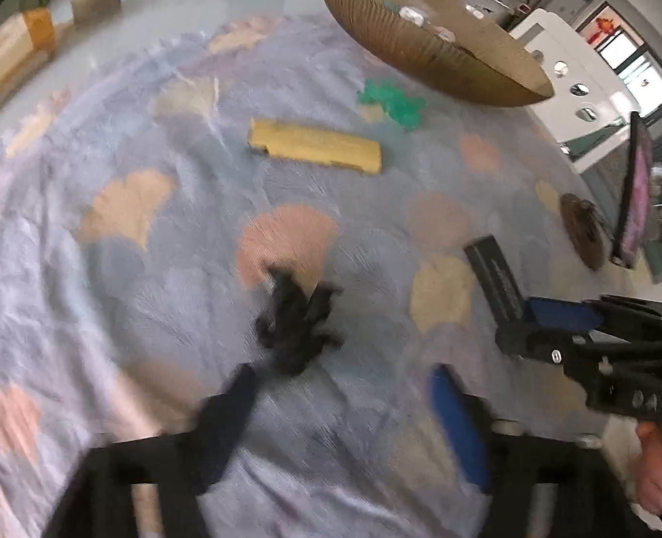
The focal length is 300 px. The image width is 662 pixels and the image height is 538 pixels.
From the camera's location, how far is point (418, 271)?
15.9cm

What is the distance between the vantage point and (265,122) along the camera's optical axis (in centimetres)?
15.4

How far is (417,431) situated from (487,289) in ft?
0.31

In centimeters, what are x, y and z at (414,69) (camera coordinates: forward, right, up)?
(19.0, 6.3, 15.8)

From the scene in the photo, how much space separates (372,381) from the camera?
13.2 cm

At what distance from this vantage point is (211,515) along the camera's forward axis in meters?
0.09

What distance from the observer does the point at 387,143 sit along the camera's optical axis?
7.40 inches

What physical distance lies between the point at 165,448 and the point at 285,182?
5.37 inches

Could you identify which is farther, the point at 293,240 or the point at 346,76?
the point at 346,76

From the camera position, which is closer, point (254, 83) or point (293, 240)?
point (293, 240)

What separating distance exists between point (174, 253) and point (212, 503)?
0.384 ft

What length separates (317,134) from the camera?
0.528 ft

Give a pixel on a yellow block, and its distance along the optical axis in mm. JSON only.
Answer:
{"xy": [314, 145], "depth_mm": 157}

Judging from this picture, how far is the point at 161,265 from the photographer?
124 millimetres

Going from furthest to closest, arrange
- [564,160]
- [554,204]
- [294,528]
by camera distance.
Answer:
[564,160], [554,204], [294,528]

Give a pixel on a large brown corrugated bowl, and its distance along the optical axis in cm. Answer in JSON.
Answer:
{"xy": [423, 40], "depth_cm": 15.0}

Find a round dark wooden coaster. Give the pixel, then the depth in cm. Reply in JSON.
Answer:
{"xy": [582, 231], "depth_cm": 22.6}

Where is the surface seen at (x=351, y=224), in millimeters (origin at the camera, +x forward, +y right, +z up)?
(158, 11, 24)

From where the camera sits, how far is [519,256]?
7.45 inches

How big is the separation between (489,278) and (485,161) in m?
0.12
